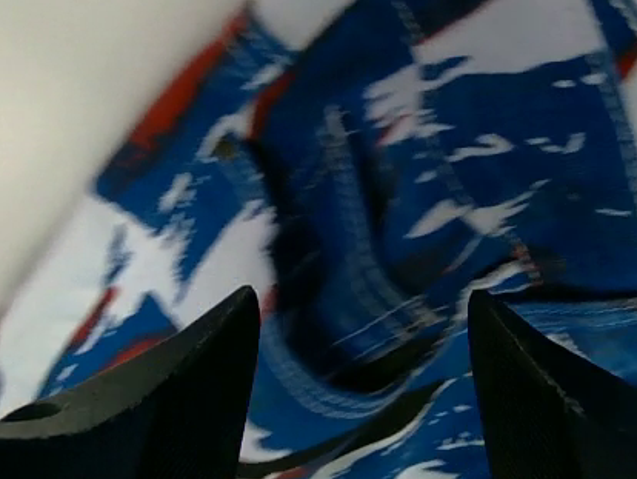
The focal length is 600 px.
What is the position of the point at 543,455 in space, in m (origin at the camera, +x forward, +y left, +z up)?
(0.081, -0.031, -0.030)

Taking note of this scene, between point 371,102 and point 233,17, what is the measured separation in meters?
0.05

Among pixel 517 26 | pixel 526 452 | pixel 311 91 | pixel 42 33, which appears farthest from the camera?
pixel 42 33

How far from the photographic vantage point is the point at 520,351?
9.8cm

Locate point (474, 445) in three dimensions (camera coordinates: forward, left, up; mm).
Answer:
(210, -55, -73)

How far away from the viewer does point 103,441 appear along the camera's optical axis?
6.6cm

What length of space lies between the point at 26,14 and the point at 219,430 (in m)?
0.17

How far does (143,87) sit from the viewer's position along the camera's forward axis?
205 millimetres

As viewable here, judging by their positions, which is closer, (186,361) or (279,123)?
(186,361)

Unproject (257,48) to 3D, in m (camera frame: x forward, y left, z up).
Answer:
(0.179, 0.018, 0.056)

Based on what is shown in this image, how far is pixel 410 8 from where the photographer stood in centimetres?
15.7

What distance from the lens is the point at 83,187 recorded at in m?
0.24

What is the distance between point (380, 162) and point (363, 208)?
1.5 cm

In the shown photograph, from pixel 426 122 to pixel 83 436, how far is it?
0.13 meters

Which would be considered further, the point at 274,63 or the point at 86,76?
the point at 86,76

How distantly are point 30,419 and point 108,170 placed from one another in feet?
0.54

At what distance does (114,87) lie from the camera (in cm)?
20.9

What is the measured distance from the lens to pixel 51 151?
23.6 cm

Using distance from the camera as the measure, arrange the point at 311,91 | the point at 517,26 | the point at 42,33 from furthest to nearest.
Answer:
1. the point at 42,33
2. the point at 311,91
3. the point at 517,26

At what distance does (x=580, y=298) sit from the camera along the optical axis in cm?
17.2

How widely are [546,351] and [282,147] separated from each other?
4.44 inches

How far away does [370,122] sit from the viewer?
17.3 centimetres
